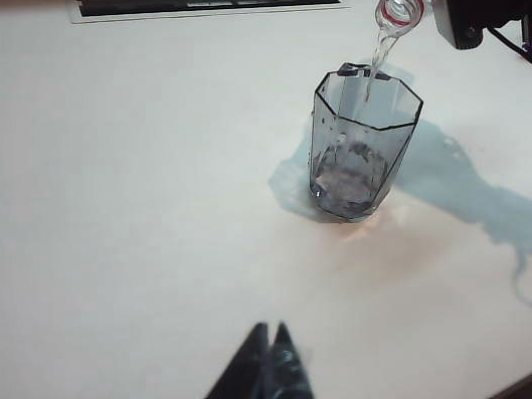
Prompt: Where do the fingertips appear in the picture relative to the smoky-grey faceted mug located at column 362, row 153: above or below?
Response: Below

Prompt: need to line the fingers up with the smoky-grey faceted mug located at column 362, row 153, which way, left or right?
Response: Right

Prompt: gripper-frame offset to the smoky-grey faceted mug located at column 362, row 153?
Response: Right by 4.2 cm, down by 7.8 cm and forward by 22.9 cm

